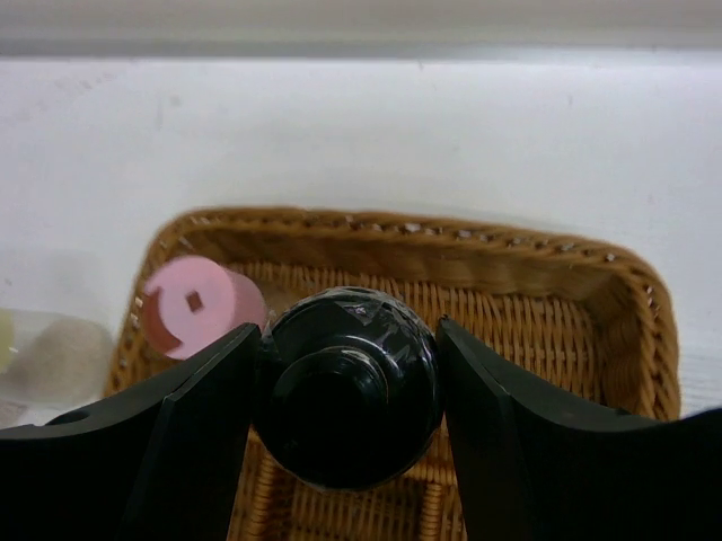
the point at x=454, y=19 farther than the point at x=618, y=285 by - 11.4 centimetres
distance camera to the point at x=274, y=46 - 38.5 centimetres
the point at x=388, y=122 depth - 34.3 centimetres
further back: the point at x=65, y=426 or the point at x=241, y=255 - the point at x=241, y=255
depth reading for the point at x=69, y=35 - 42.9 centimetres
